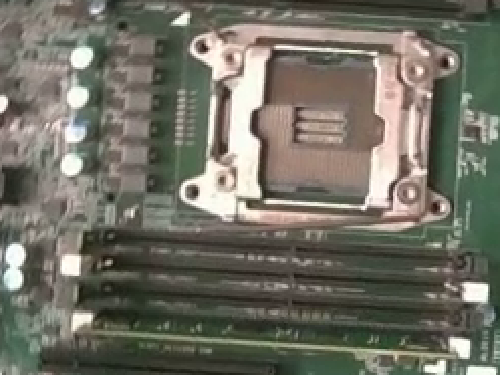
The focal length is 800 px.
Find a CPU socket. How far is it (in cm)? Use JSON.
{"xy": [319, 111], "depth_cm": 30.5}
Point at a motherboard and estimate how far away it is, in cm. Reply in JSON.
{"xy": [269, 176], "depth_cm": 30.5}
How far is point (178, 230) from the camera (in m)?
0.307
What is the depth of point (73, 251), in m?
0.293
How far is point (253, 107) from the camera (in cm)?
30.2
